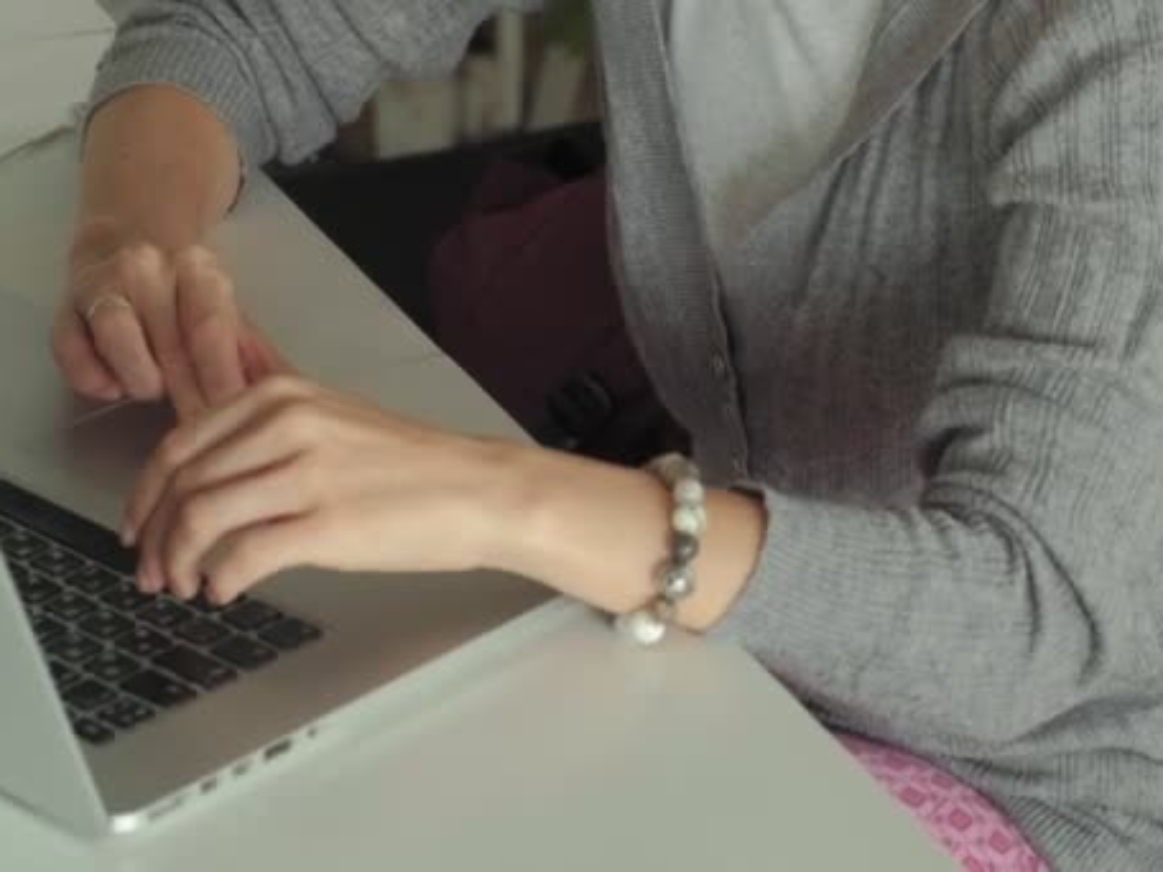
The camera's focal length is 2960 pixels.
Tell me the actual length of the bracelet at (679, 554). Use a full sentence.
The longest measurement of the bracelet at (679, 554) is around 70 millimetres.
What is the depth value of the bracelet at (679, 554)? Use a full sentence.
Looking through the camera, the bracelet at (679, 554) is about 1111 millimetres away.
